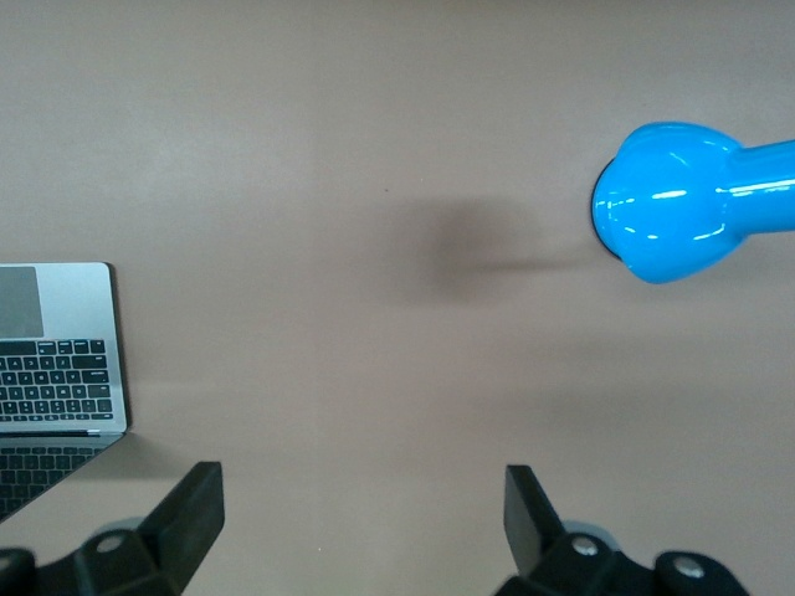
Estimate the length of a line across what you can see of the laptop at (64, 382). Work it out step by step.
True size ≈ 23.9 cm
Edge pixels: (64, 263), (64, 477)
Size in the image = 477 − 263 = 214 px
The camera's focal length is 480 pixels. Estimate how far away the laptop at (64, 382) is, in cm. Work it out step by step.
Depth = focal length × true size / size in the image = 480 × 23.9 / 214 = 53.6 cm
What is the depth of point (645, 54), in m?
0.540
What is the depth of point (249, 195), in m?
0.557
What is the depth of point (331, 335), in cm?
58.3
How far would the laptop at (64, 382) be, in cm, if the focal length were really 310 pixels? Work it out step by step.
Depth = focal length × true size / size in the image = 310 × 23.9 / 214 = 34.6 cm
